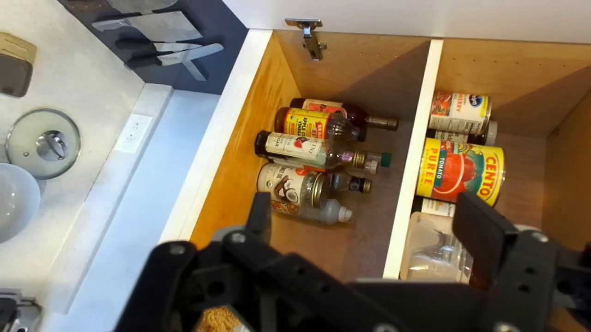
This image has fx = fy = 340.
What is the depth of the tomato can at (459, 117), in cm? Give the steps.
Physical size ≈ 7.2 cm
Edge pixels: (457, 132), (463, 93)
Size in the image = √((463 - 457)² + (132 - 93)²) = 39 px
Distance = focal length · physical size / size in the image = 340 · 7.2 / 39 = 62.8 cm
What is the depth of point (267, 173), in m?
0.675
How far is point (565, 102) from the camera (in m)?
0.598
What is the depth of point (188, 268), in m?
0.100
